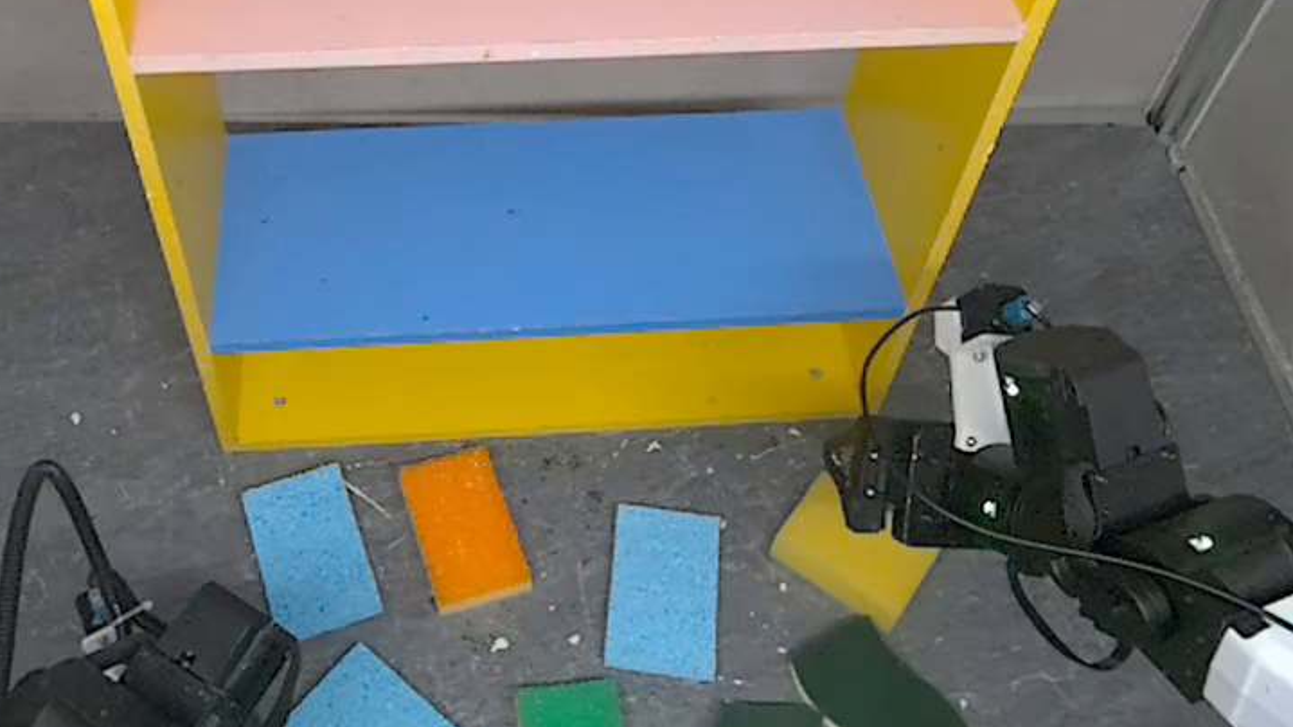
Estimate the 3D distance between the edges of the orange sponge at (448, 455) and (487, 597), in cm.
10.9
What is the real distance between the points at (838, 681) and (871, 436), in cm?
23.8
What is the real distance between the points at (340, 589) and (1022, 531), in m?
0.468
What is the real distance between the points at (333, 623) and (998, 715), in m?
0.455
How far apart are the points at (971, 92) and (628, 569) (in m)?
0.407
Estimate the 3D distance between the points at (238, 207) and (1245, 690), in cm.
70.1
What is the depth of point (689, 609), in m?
0.915
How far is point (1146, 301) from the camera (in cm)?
110.8
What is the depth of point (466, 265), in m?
0.937
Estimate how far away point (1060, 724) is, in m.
0.880
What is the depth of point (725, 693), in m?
0.893
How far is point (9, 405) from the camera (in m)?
1.037
